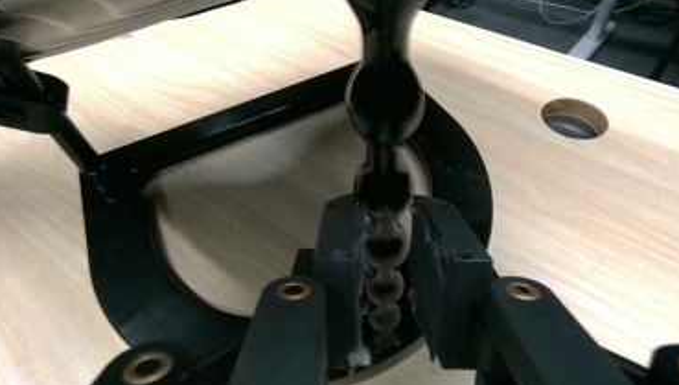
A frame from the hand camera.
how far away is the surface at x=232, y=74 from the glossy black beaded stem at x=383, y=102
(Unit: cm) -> Approx. 34.4 cm
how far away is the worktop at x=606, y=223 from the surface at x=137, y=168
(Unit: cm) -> Approx. 33.0 cm
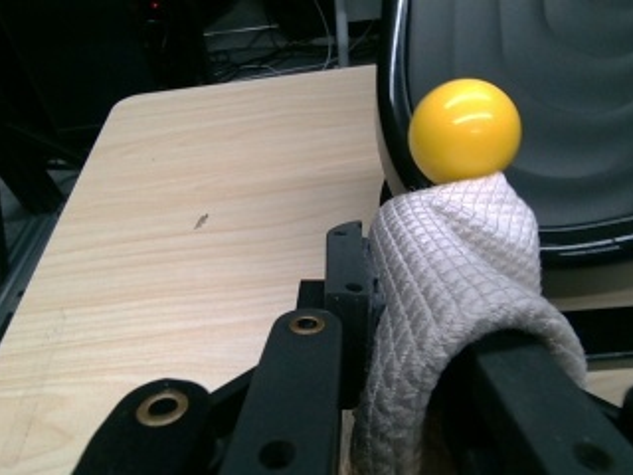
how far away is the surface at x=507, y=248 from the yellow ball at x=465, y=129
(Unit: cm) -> Approx. 4.3 cm
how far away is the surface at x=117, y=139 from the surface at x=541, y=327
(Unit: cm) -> Approx. 41.9 cm
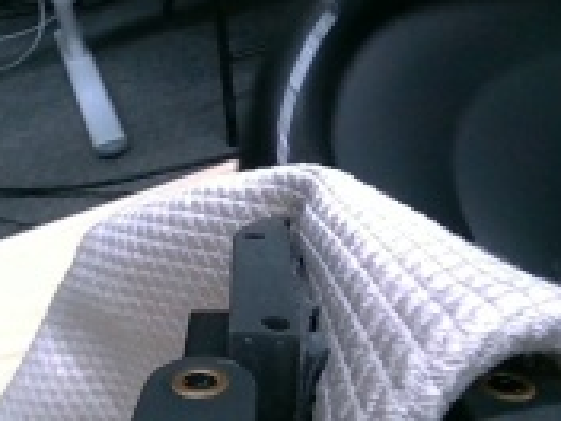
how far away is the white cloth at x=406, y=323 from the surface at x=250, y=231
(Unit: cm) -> Approx. 3.7 cm
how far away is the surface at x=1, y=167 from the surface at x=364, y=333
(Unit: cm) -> Approx. 148.4 cm
